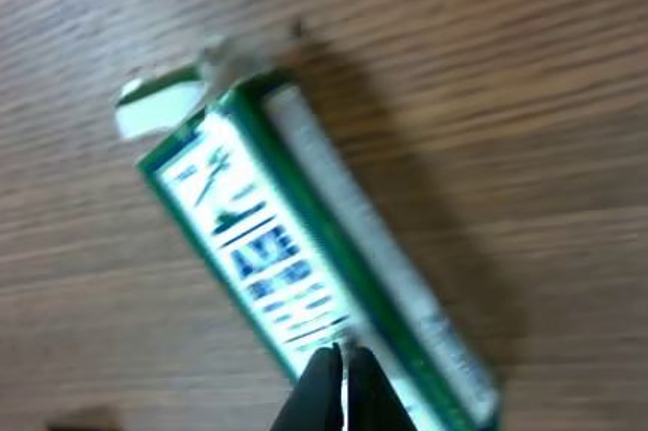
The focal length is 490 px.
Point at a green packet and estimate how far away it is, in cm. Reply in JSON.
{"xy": [247, 176], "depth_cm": 9.2}
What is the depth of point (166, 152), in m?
0.095
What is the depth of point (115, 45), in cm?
12.3
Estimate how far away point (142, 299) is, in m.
0.149
